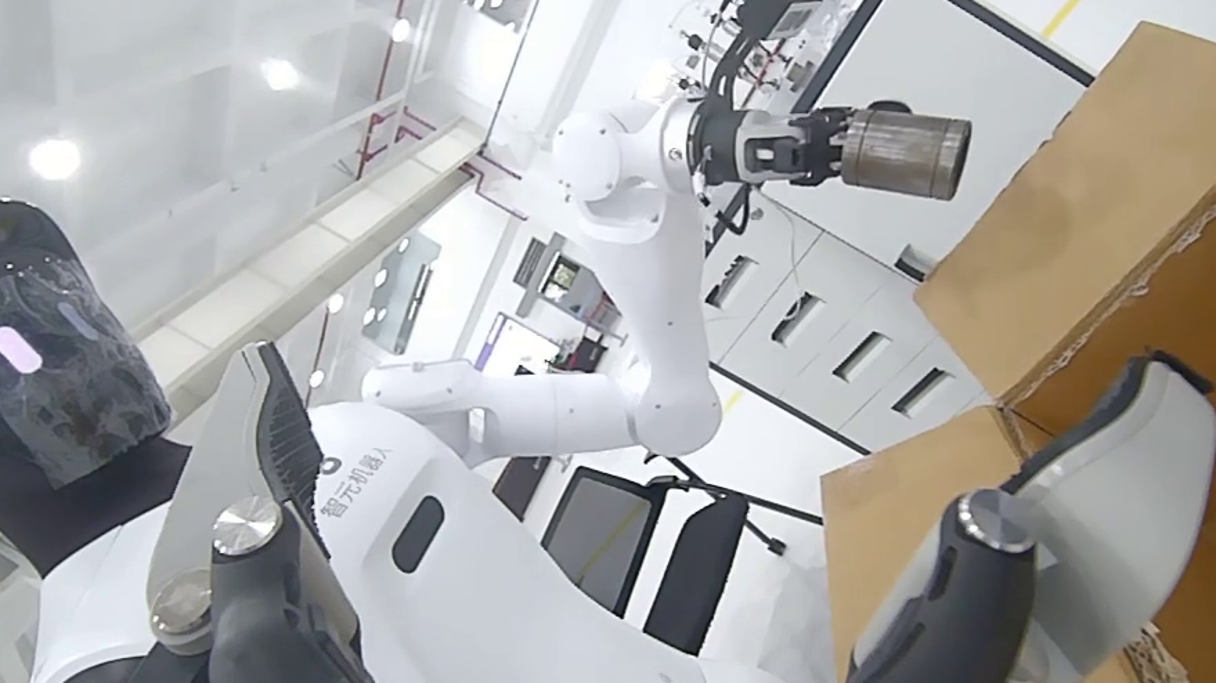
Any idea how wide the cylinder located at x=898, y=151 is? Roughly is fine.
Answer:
Just about 0.05m.
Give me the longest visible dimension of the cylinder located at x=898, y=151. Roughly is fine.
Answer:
Roughly 0.07m.
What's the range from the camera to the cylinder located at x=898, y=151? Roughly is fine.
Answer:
Roughly 0.43m.
